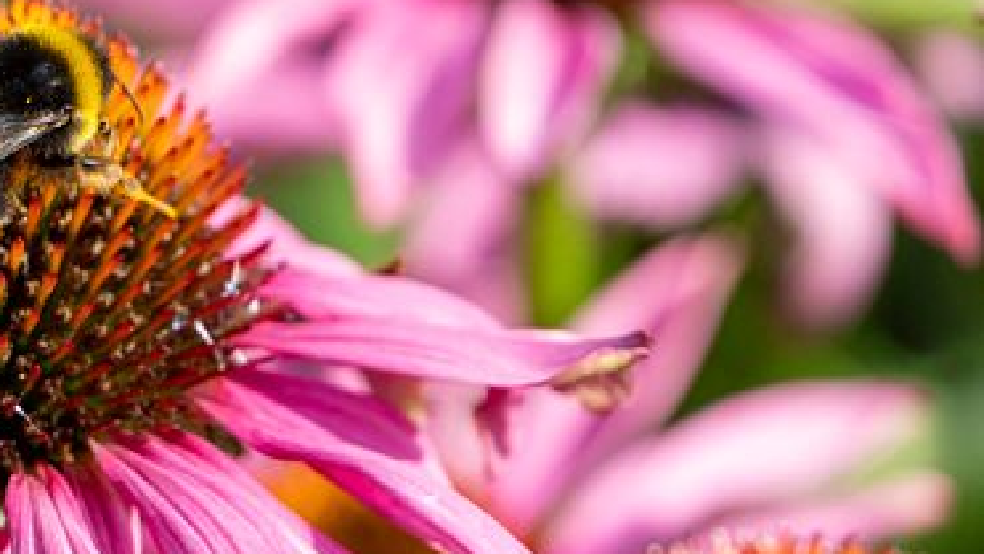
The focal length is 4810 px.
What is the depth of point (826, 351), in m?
0.399
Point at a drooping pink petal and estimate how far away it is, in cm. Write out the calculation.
Position in the image: (730, 467)
Endpoints: (545, 550), (919, 393)
Span in pixels = √((919 - 545)² + (550 - 393)²) = 406 px
Actual span ≈ 2.7 cm
Depth = focal length · actual span / span in pixels = 4810 · 2.7 / 406 = 32.0 cm
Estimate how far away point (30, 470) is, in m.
0.263
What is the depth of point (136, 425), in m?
0.266
